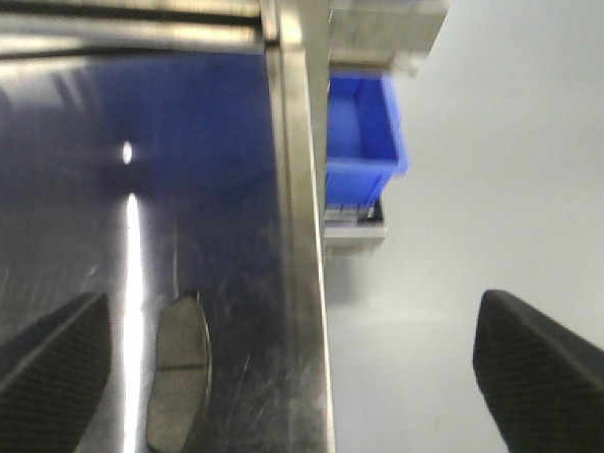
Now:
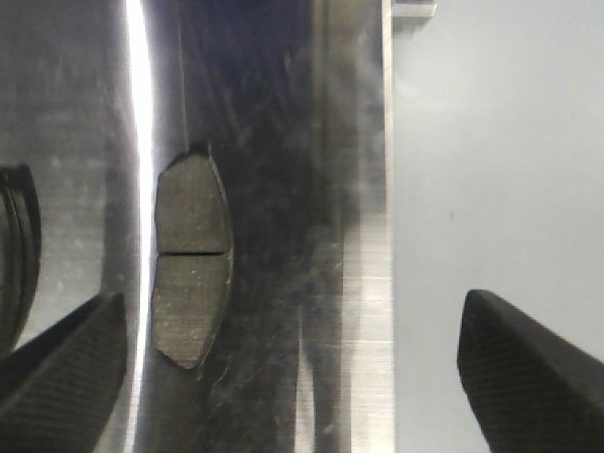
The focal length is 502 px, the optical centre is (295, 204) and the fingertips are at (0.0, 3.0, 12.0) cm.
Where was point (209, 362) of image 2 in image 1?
out of view
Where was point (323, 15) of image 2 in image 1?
[287, 207]
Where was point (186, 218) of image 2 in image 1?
[178, 341]
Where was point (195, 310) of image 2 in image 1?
[180, 410]
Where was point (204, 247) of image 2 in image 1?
[190, 360]
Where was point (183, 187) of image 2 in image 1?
[177, 319]
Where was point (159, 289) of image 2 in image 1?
[154, 395]
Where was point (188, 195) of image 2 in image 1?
[180, 324]
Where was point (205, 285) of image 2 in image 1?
[189, 391]
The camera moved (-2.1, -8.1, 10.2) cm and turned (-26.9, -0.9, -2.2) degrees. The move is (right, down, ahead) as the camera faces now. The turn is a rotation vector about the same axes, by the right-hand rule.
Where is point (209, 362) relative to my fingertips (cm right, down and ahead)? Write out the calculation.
In image 1: out of view, so can't triangulate
Depth by eye: about 25.0 cm
Right of the camera = (x - centre x) * depth / focal length = (209 - 295) * 25.0 / 502 = -4.3 cm
Down from the camera = (y - centre y) * depth / focal length = (362 - 204) * 25.0 / 502 = 7.9 cm
From the fingertips = (right, down, depth) - fingertips = (-4.3, 7.9, 25.0) - (0.0, 3.0, 12.0) = (-4.3, 4.9, 13.0) cm
Would closing now pinch that exact spot? no
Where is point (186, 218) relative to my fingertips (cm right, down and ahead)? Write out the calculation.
In image 1: (178, 341)
Lens distortion: small
Corrected for the turn = (178, 341) rotated by (26.9, 0.9, 2.2) degrees = (187, 96)
Disparity in y = 96 - 218 = -122 px
Pixels from centre = 96 - 204 = -108 px
Depth = (focal length * move down - pixels from centre * move ahead) / disparity = (502 * (-8.1) - (-108) * 10.2) / (-122) = (-4066.2 - (-1101.6)) / (-122) = -2964.6 / (-122) = 24.3 cm
Right of the camera = (x - centre x) * depth / focal length = (186 - 295) * 24.3 / 502 = -5.3 cm
Down from the camera = (y - centre y) * depth / focal length = (218 - 204) * 24.3 / 502 = 0.7 cm
From the fingertips = (right, down, depth) - fingertips = (-5.3, 0.7, 24.3) - (0.0, 3.0, 12.0) = (-5.3, -2.3, 12.3) cm
Would closing now pinch that exact spot? no
